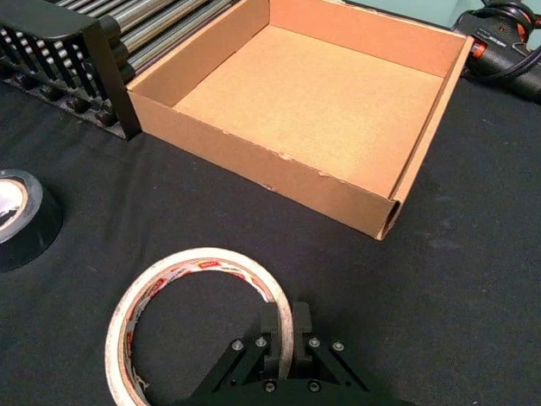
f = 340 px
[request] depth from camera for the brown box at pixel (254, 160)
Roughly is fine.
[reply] 22 centimeters.
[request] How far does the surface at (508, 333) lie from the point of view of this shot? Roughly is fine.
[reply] 18 centimeters.
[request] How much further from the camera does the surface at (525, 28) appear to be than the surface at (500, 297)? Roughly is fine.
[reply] 10 centimeters.
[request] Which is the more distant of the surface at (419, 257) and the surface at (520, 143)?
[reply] The surface at (520, 143).
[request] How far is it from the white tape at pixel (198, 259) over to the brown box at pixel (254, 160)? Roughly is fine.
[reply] 7 centimeters.
